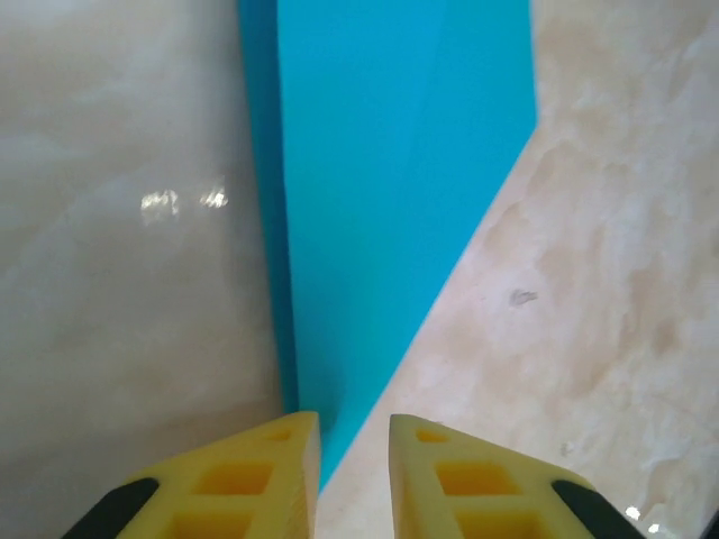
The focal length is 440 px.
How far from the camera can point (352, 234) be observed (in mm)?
105

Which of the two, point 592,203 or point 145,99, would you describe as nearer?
point 145,99

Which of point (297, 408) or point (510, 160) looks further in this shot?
point (510, 160)

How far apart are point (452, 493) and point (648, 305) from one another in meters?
0.173

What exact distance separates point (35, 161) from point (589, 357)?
18.5cm

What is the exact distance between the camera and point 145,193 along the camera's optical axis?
81 millimetres

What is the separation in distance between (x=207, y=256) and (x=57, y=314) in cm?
2.7

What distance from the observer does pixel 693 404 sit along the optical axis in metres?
0.241

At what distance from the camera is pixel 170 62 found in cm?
8.0

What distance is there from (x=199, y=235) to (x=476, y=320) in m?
0.085

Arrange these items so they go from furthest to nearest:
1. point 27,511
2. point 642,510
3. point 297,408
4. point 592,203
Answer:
point 642,510, point 592,203, point 297,408, point 27,511

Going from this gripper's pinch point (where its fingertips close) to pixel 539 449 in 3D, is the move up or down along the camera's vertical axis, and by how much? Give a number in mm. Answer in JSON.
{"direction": "down", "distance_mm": 30}

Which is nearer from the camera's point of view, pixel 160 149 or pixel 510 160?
pixel 160 149

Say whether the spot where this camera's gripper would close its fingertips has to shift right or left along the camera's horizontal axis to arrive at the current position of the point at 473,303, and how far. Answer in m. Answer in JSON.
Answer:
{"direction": "right", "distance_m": 0.035}

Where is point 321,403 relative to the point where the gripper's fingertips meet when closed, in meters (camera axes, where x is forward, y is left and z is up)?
(0.012, 0.008, 0.003)

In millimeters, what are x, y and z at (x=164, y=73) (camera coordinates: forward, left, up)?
(80, 34, 36)

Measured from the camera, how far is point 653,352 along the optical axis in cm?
20.5

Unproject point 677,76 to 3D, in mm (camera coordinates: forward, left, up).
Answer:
(189, -141, 85)

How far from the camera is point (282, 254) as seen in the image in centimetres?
9.6

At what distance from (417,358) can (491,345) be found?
31 millimetres

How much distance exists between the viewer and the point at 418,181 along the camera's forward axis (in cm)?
11.4

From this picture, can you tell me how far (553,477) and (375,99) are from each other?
85 mm

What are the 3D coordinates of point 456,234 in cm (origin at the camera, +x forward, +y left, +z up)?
(12.4, -2.9, 1.1)

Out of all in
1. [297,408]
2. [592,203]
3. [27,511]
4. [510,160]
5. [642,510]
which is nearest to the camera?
[27,511]

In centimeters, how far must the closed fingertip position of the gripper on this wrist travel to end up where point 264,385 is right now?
2.3

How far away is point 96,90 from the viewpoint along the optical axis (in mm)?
75

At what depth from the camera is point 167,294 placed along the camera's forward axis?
8.5 cm
